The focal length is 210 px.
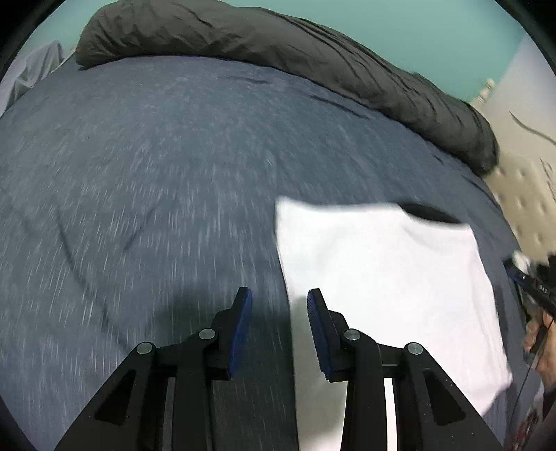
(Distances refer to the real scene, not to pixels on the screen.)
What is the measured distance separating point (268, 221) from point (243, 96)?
28.5 cm

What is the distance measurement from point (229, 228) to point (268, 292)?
0.066 m

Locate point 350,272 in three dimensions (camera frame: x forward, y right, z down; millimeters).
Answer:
(190, 67, 34)

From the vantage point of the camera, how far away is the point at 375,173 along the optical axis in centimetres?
32.6

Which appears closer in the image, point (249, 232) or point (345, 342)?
point (345, 342)

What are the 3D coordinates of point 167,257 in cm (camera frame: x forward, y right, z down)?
(15.6, -9.1, 1.8)

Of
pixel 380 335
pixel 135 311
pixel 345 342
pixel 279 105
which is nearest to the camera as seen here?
pixel 345 342

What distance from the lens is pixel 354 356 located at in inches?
2.86

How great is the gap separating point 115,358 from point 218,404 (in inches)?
3.19

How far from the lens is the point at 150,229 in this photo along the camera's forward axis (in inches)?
6.41

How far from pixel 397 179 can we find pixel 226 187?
1.042ft

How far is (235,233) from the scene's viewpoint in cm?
18.5

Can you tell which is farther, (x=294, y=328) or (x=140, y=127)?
(x=140, y=127)

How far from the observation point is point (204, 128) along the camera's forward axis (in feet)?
0.833

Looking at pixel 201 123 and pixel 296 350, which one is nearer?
pixel 296 350

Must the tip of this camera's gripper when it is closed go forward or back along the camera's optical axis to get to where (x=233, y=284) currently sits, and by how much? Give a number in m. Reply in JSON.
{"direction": "forward", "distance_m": 0.030}

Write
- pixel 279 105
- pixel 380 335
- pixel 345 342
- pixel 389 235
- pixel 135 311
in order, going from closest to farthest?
pixel 345 342
pixel 135 311
pixel 380 335
pixel 389 235
pixel 279 105

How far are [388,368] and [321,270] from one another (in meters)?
0.119

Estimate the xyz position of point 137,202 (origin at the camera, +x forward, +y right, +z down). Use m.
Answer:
(0.173, -0.138, -0.033)

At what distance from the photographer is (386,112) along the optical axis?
1.831 feet

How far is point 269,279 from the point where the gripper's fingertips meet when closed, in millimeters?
42

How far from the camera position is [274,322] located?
0.153 metres

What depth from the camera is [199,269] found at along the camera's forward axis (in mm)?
159

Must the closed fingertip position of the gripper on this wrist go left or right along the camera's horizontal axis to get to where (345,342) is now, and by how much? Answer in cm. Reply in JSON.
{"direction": "right", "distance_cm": 2.8}

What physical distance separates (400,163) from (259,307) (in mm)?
434

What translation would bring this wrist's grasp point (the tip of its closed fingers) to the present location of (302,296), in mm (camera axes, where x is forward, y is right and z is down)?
(39, 19, 15)

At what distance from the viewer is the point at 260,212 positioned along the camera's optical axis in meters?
0.205
